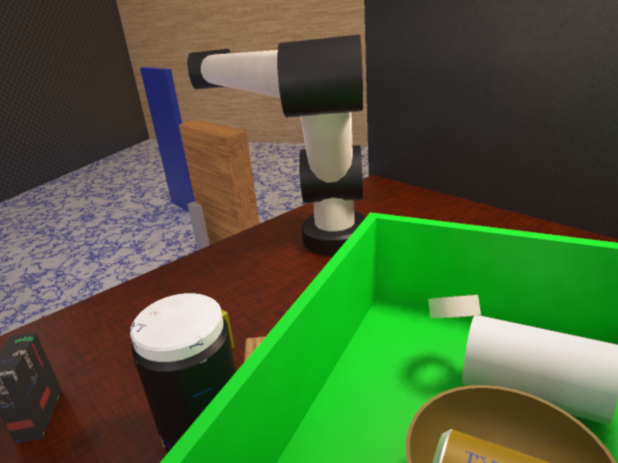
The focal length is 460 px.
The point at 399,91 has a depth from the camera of 90.0 centimetres.
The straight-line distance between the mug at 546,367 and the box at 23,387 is 47.8 centimetres.
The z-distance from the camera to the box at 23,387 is 42.7 centimetres.
